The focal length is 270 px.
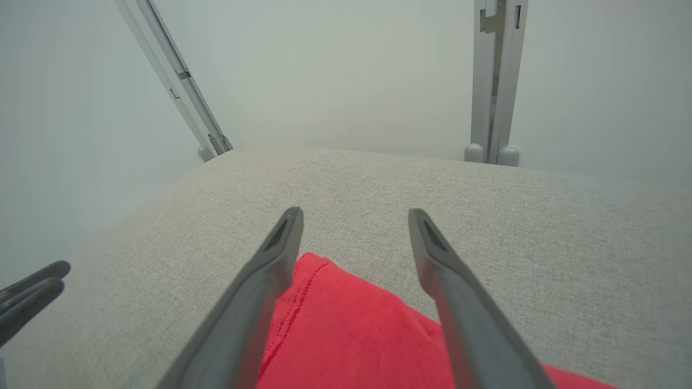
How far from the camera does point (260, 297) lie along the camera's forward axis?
73 millimetres

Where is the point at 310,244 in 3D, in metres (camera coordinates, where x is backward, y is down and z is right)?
(-0.277, 0.051, -0.038)

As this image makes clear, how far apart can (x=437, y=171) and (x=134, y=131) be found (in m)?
0.863

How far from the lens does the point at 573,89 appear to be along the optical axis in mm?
452

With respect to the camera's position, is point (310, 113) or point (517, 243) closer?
point (517, 243)

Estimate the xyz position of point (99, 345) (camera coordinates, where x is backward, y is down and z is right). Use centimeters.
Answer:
(-25.4, 15.0, -24.6)

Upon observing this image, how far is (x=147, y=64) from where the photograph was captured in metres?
0.747

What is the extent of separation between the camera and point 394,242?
9.92 inches

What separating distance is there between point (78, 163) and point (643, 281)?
3.324ft

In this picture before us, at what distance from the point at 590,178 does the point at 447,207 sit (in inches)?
6.40

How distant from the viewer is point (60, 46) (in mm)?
566

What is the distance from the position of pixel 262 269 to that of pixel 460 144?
0.626 metres

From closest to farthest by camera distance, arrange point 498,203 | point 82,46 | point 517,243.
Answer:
point 517,243 → point 498,203 → point 82,46

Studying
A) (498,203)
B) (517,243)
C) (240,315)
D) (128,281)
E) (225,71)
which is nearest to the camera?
(240,315)

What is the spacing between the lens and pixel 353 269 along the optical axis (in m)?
0.240

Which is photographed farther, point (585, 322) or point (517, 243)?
point (517, 243)

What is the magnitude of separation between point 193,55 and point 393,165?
82.2cm

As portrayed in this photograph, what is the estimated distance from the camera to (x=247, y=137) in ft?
3.367

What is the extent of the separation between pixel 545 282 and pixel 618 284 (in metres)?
0.046

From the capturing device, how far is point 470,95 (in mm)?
543

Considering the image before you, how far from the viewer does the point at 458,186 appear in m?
0.302

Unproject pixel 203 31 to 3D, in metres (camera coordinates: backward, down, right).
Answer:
(-0.797, -0.501, -0.436)

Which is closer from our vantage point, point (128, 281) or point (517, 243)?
point (517, 243)
